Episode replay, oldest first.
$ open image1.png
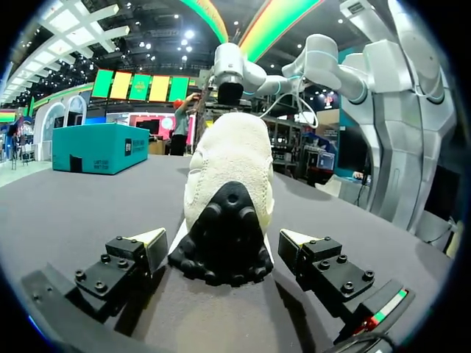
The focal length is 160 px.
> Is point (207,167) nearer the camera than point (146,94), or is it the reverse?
Point (207,167) sits closer.
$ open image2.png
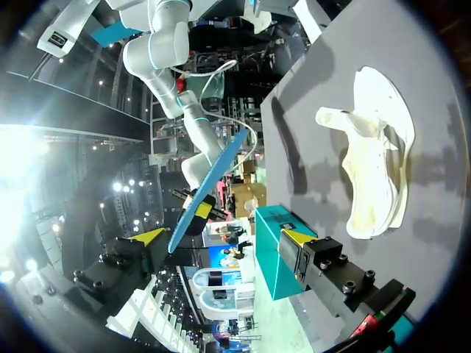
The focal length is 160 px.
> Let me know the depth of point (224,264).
Roughly 5845 mm from the viewpoint.
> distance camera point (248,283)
Approximately 4947 mm.
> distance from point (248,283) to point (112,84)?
Roughly 9043 mm.
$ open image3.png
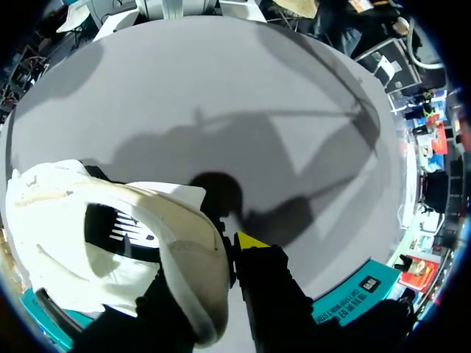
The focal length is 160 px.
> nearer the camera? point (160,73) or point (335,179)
Going with point (160,73).
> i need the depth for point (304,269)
Approximately 214 mm.
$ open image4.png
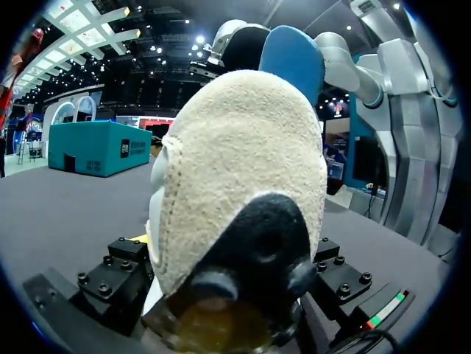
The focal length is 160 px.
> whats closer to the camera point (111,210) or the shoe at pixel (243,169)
Should be the shoe at pixel (243,169).
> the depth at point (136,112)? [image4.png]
It's about 4392 mm away.
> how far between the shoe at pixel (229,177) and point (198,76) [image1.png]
Roughly 5815 mm.
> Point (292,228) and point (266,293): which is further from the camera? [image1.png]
My answer is point (292,228).
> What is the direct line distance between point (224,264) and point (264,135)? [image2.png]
I get 6321 mm.
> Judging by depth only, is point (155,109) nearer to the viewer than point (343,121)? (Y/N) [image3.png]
Y.
